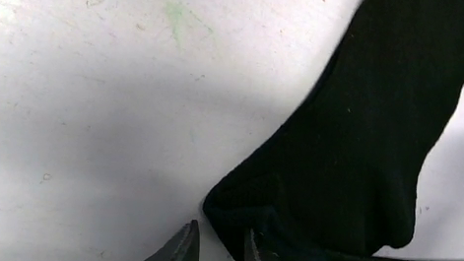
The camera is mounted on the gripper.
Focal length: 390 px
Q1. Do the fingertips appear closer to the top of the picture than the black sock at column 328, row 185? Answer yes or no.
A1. No.

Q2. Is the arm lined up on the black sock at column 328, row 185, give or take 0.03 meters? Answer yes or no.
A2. no

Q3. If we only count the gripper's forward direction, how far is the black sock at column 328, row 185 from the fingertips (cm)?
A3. Around 3.2 centimeters forward.

